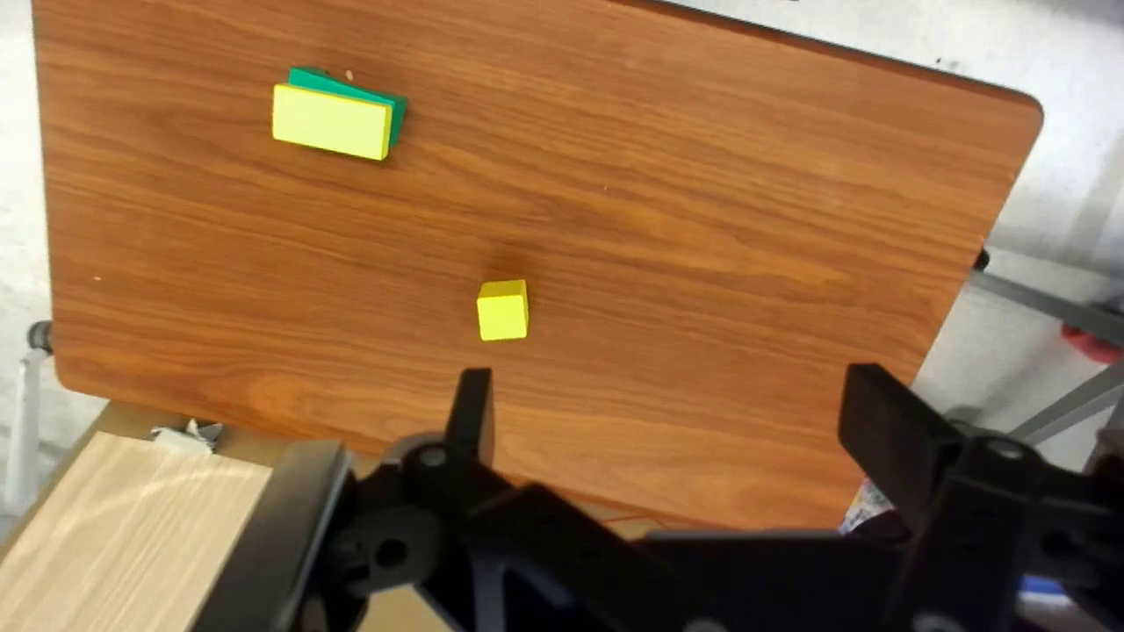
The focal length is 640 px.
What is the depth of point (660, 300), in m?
0.42
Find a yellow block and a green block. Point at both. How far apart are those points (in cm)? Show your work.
Yellow block: pixel (337, 124), depth ≈ 34.5 cm
Green block: pixel (310, 77), depth ≈ 35.7 cm
Difference in the image plane ≈ 3.5 cm
Depth difference = 35.7 - 34.5 = 1.2 cm
Total distance = √(difference in the image plane² + depth difference²) = √(3.5² + 1.2²) = 3.7 cm
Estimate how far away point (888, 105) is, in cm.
37.1
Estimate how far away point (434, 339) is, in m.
0.44
